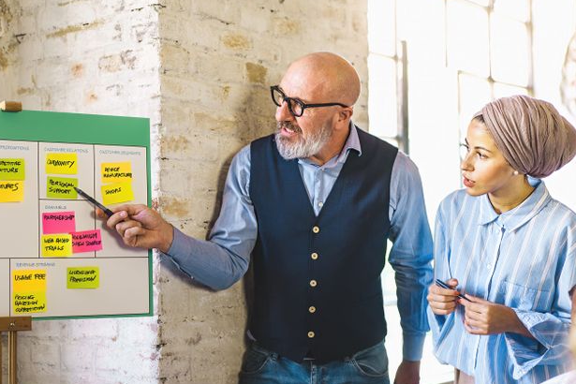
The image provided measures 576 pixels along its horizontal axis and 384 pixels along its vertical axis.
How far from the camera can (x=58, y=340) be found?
2774mm

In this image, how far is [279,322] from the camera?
264 centimetres

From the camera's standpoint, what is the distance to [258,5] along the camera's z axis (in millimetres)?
2878

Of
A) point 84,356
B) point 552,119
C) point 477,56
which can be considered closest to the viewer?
point 552,119

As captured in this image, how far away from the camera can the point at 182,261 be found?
8.10 ft

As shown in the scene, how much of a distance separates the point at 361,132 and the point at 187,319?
0.93m

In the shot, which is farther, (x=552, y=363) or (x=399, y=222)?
(x=399, y=222)

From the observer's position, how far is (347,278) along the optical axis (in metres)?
2.67

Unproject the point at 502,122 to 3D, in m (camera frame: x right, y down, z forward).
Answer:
(0.64, -0.21, 2.29)

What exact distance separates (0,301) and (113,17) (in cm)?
106

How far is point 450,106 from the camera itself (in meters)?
4.76

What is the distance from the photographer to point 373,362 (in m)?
2.72

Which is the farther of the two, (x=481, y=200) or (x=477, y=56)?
(x=477, y=56)

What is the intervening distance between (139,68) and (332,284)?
98 cm

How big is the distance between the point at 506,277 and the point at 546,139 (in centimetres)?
43

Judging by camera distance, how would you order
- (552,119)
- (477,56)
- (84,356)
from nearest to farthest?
(552,119)
(84,356)
(477,56)

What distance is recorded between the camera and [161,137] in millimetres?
2529

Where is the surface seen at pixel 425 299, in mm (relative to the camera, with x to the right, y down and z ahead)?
(512, 399, 2879)

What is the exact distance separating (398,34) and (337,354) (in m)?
2.40

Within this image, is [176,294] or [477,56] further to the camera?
[477,56]

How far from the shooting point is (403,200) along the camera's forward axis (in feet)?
9.10

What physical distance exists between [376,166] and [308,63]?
1.45 ft

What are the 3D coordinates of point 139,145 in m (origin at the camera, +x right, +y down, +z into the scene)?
(-0.46, -0.14, 2.37)
